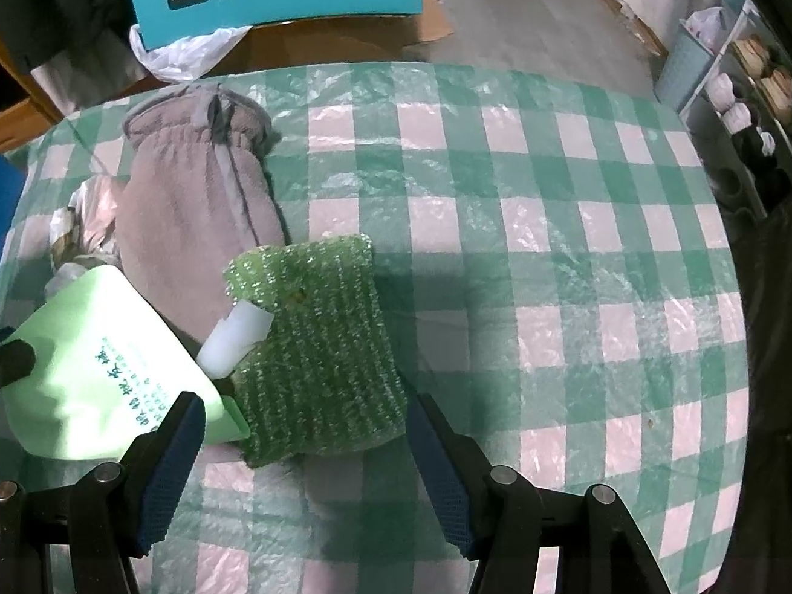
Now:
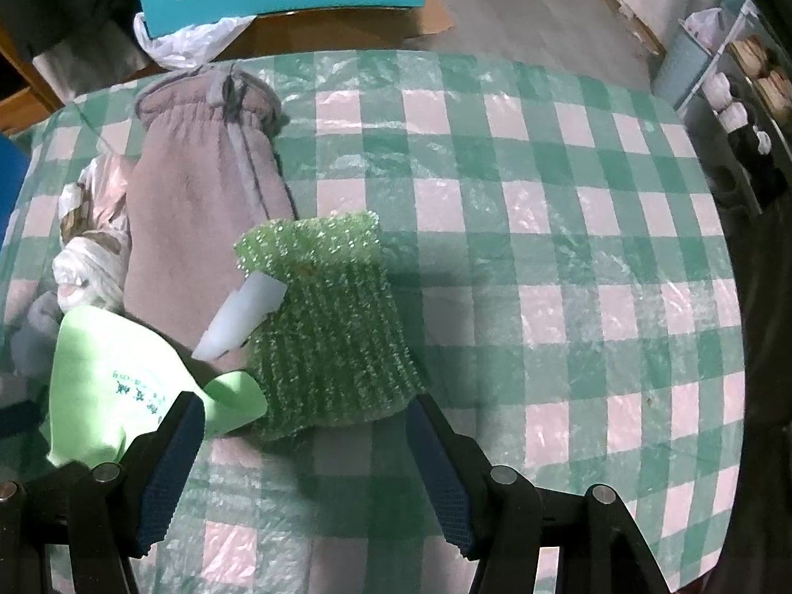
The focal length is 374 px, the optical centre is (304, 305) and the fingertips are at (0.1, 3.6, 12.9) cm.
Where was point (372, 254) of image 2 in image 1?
[362, 280]
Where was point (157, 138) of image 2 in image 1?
[145, 161]
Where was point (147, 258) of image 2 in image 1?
[137, 283]
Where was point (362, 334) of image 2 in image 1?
[351, 364]
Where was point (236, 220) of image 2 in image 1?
[224, 245]
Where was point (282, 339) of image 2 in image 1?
[269, 370]
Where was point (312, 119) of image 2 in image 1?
[304, 136]
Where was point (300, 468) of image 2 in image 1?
[290, 493]
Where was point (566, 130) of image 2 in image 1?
[567, 141]
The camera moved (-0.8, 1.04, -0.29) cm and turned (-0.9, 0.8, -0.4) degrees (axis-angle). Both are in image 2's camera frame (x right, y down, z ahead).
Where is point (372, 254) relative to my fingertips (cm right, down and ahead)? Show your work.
In image 1: (362, 280)
Lens distortion: small
Without the rotation = (362, 280) rotated by (0.9, -0.8, 0.4) degrees = (357, 275)
Parallax in y = 275 − 254 = 21 px
Pixels from centre = 275 − 305 = -30 px
Depth = (focal length × move down − pixels from centre × move ahead) ÷ parallax = (374 × 1.04 − (-30) × (-0.29)) ÷ 21 = (388.96 − 8.7) ÷ 21 = 380.26 ÷ 21 = 18.1 cm
Right of the camera = (x − centre x) × depth ÷ focal length = (372 − 304) × 18.1 ÷ 374 = 3.3 cm
Down from the camera = (y − centre y) × depth ÷ focal length = (254 − 305) × 18.1 ÷ 374 = -2.5 cm
From the fingertips = (right, down, depth) − fingertips = (3.3, -2.5, 18.1) − (0.1, 3.6, 12.9) = (3.2, -6.1, 5.2) cm
Would closing now pinch that exact spot? no
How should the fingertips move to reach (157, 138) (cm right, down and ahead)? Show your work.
In image 1: (145, 161)
Lens distortion: large, but it has little effect on this depth
Without the rotation = (145, 161) rotated by (0.9, -0.8, 0.4) degrees = (139, 152)
Parallax in x = 139 − 157 = -18 px
Pixels from centre = 139 − 304 = -165 px
Depth = (focal length × move right − pixels from centre × move ahead) ÷ parallax = (374 × (-0.8) − (-165) × (-0.29)) ÷ (-18) = (-299.2 − 47.85) ÷ (-18) = -347.05 ÷ (-18) = 19.3 cm
Right of the camera ≈ -8.7 cm
Down from the camera ≈ -9.9 cm
From the fingertips = (right, down, depth) − fingertips = (-8.7, -9.9, 19.3) − (0.1, 3.6, 12.9) = (-8.8, -13.5, 6.4) cm
Would closing now pinch that exact spot? no
